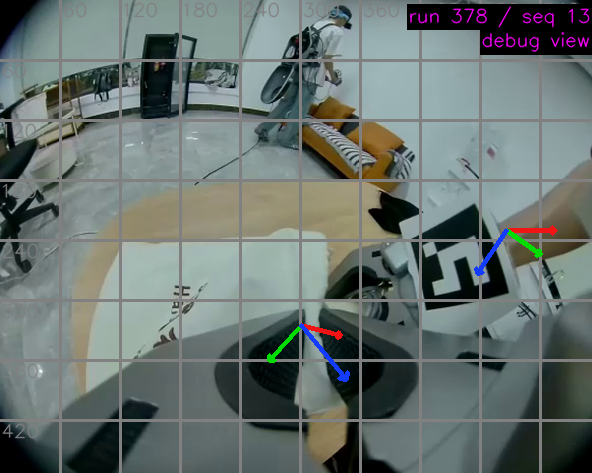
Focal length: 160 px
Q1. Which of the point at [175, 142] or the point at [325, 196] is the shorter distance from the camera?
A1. the point at [325, 196]

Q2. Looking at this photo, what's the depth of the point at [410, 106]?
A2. roughly 1177 mm

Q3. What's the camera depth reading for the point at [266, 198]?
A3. roughly 346 mm

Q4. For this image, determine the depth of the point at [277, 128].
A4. roughly 2060 mm

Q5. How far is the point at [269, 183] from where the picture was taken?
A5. roughly 382 mm

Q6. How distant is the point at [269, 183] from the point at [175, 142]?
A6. roughly 1498 mm

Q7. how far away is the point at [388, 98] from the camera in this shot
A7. roughly 1323 mm

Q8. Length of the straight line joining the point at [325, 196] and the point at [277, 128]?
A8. roughly 2212 mm

